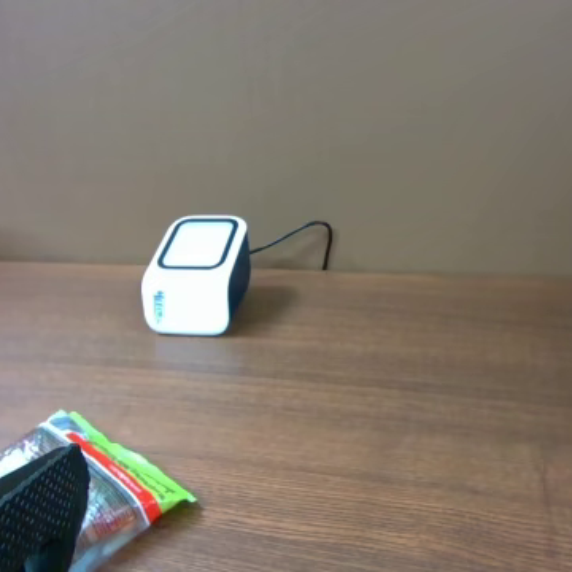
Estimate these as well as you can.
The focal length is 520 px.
1. Approach-axis distance from fingertips to the scanner near (197,274), please. Round it. Answer in a sentence.
The axial distance from the jaws to the scanner near (197,274) is 39 cm.
2. left or right of the jaws: the scanner near (197,274)
Answer in a sentence.
To bring the tool in line with the scanner near (197,274), nudge it left.
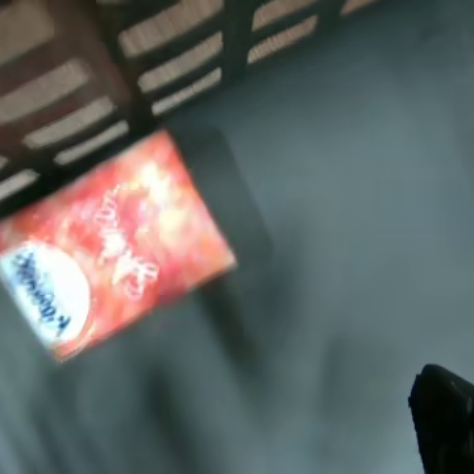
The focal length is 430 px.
3. Approach-axis distance from fingertips to the red packet near (111,244), please. Round it. Answer in a sentence.
The axial distance from the jaws to the red packet near (111,244) is 8 cm.
4. left or right of the jaws: the red packet near (111,244)
Answer in a sentence.
To bring the tool in line with the red packet near (111,244), nudge it left.
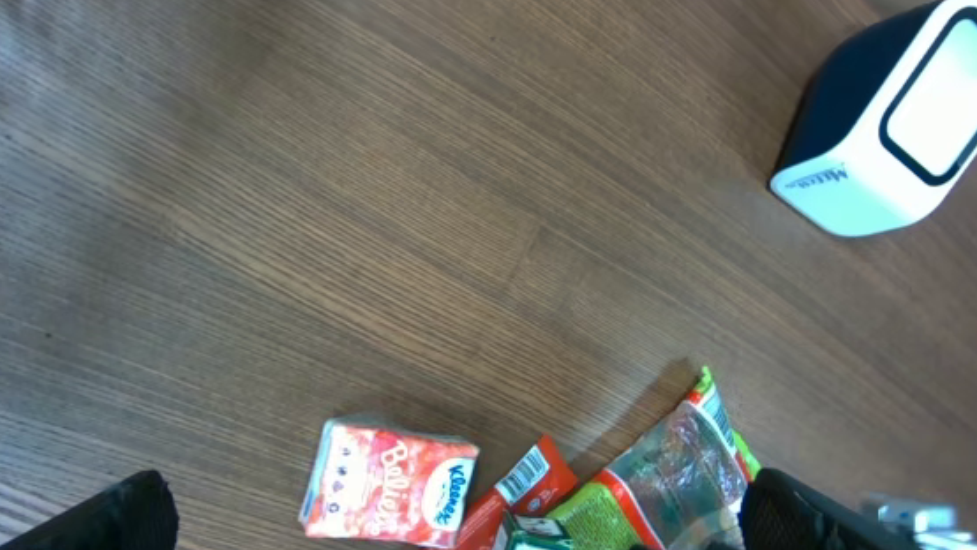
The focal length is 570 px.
5. Approach-axis distance from fingertips to the red stick pack near (478,527), please. Round it. Answer in a sentence.
The axial distance from the jaws to the red stick pack near (478,527) is 15 cm.
6. left or right of the jaws: the red tissue pack near (390,483)
Answer in a sentence.
To bring the tool in line with the red tissue pack near (390,483), nudge it left.
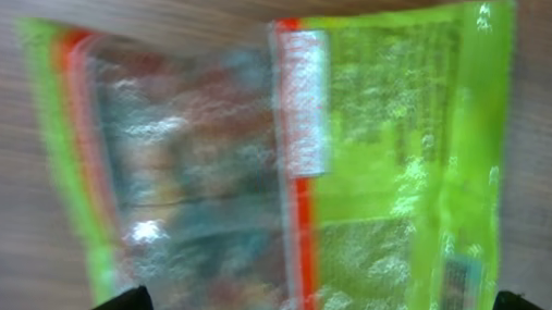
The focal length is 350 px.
7. Approach-axis distance from fingertips to the green bag near (390,169), please. Round it. Answer in a sentence.
The axial distance from the jaws to the green bag near (390,169) is 7 cm.
8. left or right of the jaws: the green bag near (390,169)
Answer in a sentence.
To bring the tool in line with the green bag near (390,169), nudge it right.
